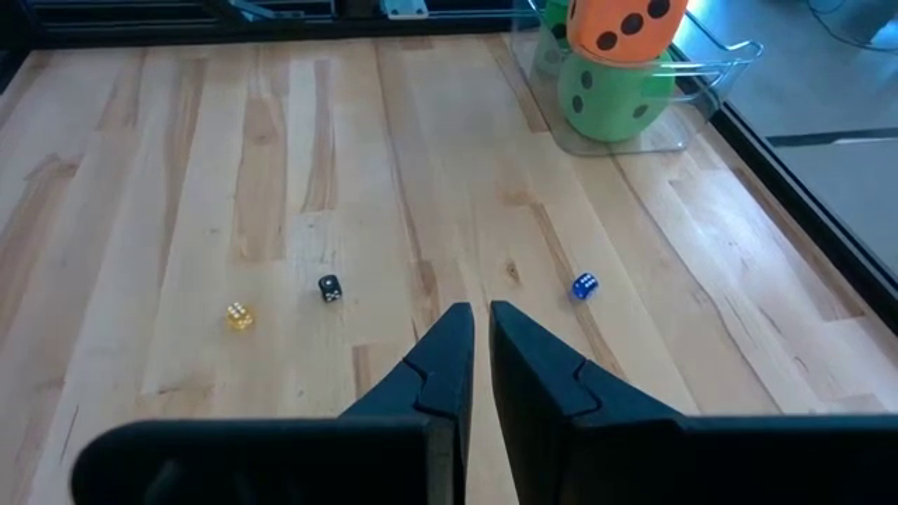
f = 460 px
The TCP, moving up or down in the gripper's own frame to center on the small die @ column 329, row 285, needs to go 8.1 cm down.
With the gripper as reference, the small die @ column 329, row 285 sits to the left.
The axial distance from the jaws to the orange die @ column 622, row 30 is 31.7 cm.
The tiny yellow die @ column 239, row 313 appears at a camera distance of 31.7 cm.
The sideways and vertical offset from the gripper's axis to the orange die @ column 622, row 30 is 13.4 cm to the right and 9.5 cm up.
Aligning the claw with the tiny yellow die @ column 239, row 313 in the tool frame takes 15.4 cm to the left and 9.6 cm down.
